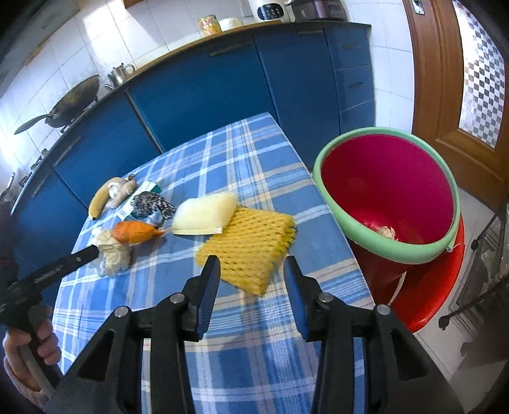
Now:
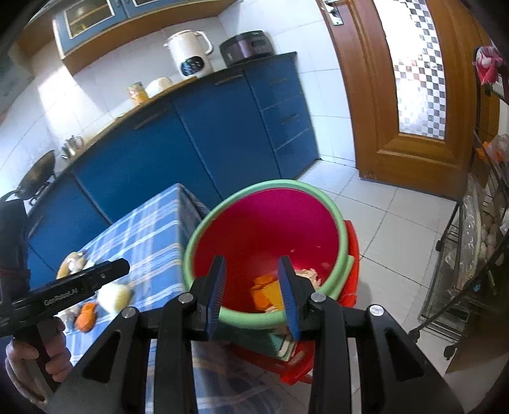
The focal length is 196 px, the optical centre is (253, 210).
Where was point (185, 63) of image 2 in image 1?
[263, 7]
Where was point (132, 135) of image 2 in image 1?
[206, 61]
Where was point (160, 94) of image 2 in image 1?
[242, 27]
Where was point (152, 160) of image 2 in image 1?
[223, 91]
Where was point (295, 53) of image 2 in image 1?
[369, 26]
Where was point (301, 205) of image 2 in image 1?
[411, 158]
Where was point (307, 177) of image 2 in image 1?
hidden
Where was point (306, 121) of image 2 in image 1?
[370, 93]
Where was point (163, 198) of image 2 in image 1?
[253, 123]
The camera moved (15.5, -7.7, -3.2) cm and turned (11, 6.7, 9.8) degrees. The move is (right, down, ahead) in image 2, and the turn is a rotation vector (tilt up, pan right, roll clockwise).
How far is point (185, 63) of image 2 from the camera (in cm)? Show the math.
Match in image 1: (263, 7)
Lens distortion: too large to triangulate
Depth ≈ 68.9 cm
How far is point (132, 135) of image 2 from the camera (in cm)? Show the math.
Match in image 1: (206, 61)
Lens distortion: too large to triangulate
Depth ≈ 58.0 cm
